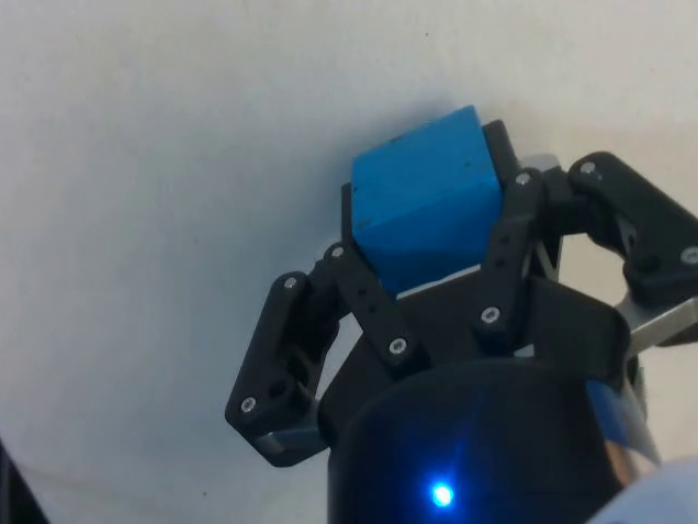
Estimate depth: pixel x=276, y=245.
~0.319 m
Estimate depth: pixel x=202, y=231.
~0.316 m
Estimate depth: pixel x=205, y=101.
~0.274 m
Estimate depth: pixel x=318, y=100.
~0.271 m
